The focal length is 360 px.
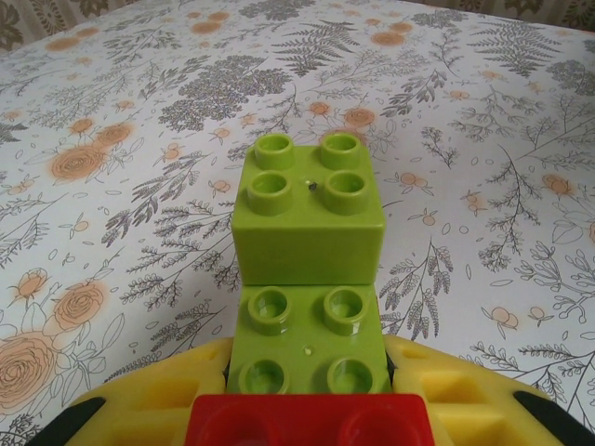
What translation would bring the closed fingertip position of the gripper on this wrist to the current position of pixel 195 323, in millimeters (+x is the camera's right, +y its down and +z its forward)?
(-60, 21, 106)

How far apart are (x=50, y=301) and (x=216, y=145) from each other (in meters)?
0.166

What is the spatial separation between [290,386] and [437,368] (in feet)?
0.097

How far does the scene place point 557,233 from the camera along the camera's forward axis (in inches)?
9.17

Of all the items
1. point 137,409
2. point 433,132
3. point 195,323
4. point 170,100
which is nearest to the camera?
point 137,409

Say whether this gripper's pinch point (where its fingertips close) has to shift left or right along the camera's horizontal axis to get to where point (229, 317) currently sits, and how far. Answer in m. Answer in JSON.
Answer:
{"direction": "left", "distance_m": 0.042}

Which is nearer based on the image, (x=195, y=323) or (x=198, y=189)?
(x=195, y=323)

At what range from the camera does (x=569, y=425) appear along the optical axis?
0.177 ft

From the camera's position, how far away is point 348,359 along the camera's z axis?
0.069m

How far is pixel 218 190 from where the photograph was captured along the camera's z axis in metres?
0.269

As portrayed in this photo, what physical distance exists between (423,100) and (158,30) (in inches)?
14.37

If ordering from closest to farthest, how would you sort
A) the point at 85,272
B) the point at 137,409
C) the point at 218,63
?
the point at 137,409
the point at 85,272
the point at 218,63

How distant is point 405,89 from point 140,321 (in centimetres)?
31.2

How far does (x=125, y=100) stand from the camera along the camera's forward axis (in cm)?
36.0

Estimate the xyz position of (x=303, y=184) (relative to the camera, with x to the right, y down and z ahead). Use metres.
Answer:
(0.001, -0.009, 0.081)

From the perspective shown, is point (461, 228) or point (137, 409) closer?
point (137, 409)

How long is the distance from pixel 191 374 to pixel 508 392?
0.192 feet

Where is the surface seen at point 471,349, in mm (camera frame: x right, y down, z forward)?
(88, 65, 185)

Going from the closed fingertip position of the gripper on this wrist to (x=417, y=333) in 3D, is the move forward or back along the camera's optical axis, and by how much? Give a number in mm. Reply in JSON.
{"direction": "forward", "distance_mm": 98}

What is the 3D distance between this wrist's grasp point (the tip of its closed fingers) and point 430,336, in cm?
12.0

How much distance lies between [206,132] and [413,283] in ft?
0.712

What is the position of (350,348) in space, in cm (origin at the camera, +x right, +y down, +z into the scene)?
(1.0, 2.6, 7.5)

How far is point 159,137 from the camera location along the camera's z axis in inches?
12.44

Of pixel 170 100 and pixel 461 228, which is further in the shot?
pixel 170 100

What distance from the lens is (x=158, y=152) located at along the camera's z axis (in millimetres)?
302

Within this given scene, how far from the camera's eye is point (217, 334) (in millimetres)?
194

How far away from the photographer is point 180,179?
27.9cm
